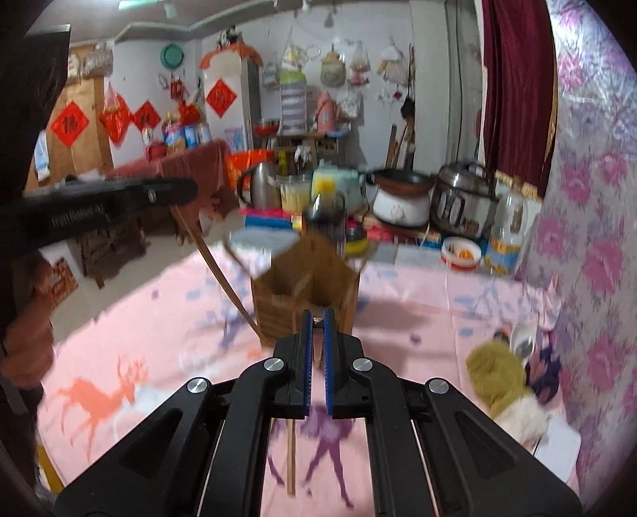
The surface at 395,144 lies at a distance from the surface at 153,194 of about 8ft.
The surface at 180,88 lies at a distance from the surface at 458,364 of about 11ft.
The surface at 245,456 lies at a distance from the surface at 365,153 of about 8ft.
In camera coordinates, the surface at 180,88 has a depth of 7ft.
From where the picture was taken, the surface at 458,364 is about 1ft away.
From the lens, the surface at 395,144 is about 7ft away.
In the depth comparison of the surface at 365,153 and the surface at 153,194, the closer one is the surface at 153,194.
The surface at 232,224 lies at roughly 7ft from the camera.
